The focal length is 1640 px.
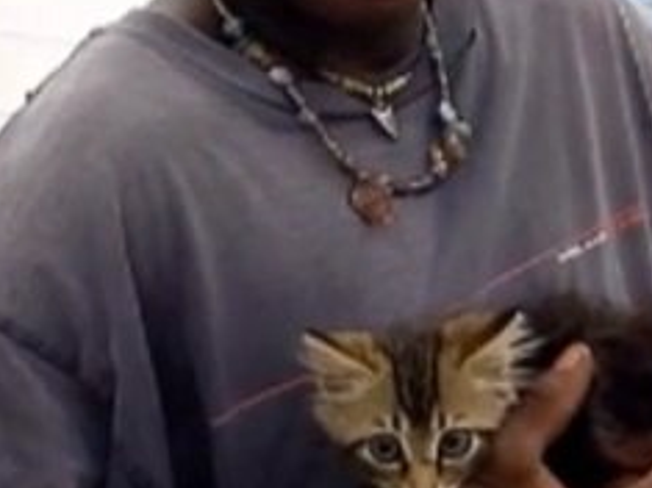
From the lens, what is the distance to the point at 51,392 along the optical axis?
0.82m

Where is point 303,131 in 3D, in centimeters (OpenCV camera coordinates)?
(-1, -6, 93)

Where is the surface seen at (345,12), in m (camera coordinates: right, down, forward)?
(0.01, -0.13, 0.95)

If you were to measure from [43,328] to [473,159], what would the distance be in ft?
0.94

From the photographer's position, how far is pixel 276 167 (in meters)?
0.91

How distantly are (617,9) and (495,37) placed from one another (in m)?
0.12

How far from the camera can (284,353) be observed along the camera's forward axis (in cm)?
90

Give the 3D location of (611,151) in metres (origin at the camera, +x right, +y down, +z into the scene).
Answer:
(0.18, -0.06, 1.03)

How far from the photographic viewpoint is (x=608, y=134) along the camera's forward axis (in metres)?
1.03

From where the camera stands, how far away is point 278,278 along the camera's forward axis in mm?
895

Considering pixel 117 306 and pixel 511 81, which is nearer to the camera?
pixel 117 306

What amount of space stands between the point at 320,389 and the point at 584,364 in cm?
14

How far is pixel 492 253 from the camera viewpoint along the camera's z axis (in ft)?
3.16

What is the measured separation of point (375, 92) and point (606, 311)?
19 centimetres

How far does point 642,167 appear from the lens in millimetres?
1053

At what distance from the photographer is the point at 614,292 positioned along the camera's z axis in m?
1.00

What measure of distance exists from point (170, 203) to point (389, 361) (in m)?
0.14

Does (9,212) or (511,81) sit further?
(511,81)

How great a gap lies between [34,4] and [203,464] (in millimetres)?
3789

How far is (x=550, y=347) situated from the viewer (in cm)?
93
